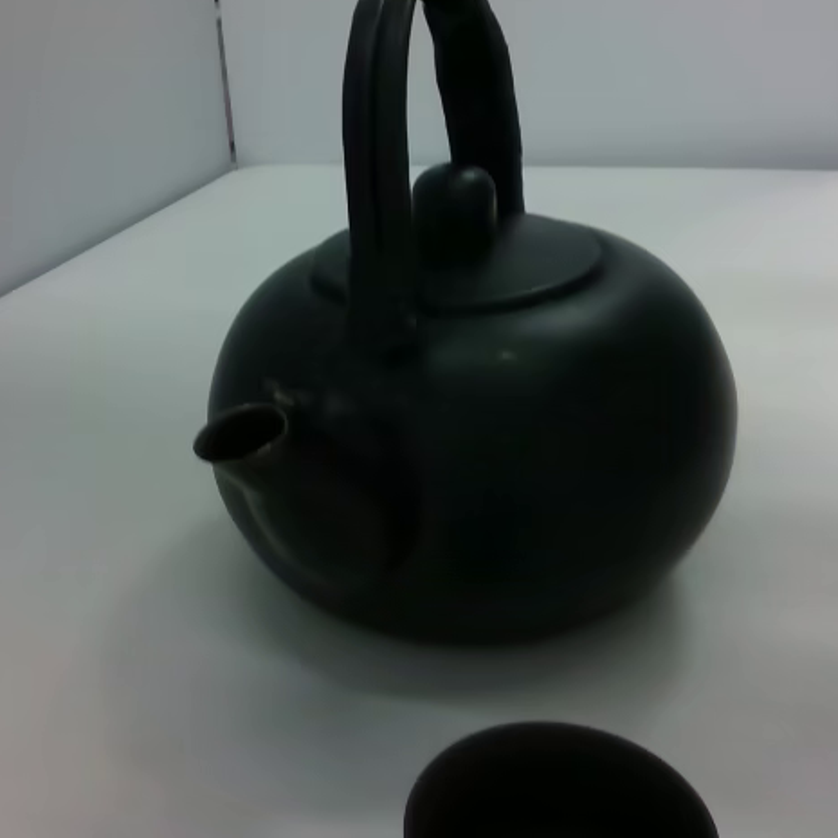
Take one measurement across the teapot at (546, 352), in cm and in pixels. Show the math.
Actual span: about 11.3 cm
Edges: (301, 255), (733, 426)
Span in pixels = sqrt((733 - 301)^2 + (426 - 255)^2) = 465 px
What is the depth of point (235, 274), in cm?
55.2
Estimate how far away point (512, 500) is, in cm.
23.1
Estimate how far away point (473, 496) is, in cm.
23.0
